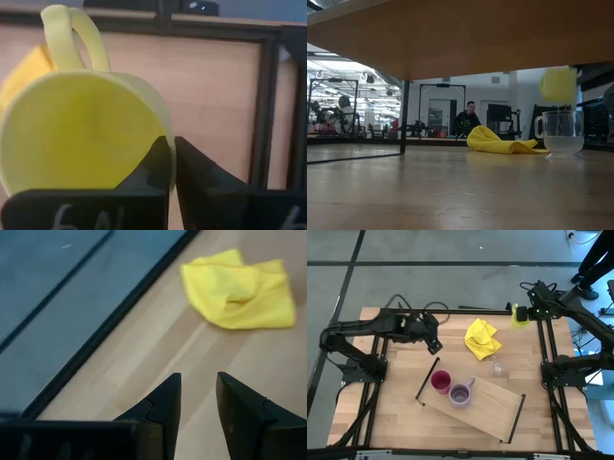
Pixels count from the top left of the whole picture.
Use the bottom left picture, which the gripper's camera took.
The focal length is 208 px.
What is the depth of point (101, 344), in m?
0.44
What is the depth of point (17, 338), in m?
1.57
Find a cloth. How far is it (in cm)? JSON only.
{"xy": [240, 289], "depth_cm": 40.1}
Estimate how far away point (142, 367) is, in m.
0.41
